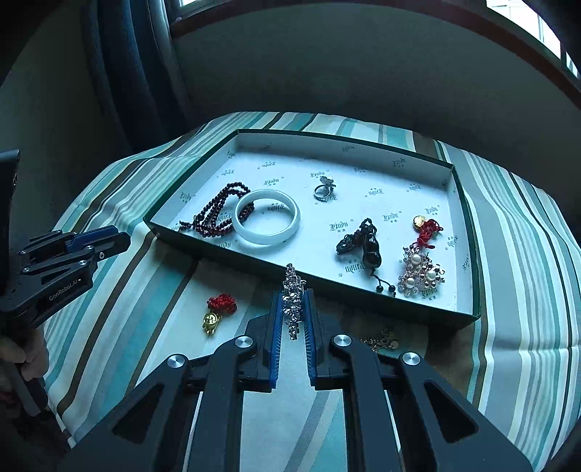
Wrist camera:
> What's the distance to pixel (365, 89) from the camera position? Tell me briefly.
Close to 535 millimetres.
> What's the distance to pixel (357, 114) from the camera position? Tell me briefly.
Close to 615 millimetres.
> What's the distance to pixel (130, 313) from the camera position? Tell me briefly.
Close to 177 millimetres.
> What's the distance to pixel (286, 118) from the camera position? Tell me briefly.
Close to 451 millimetres.
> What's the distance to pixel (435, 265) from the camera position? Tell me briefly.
Close to 174 millimetres.
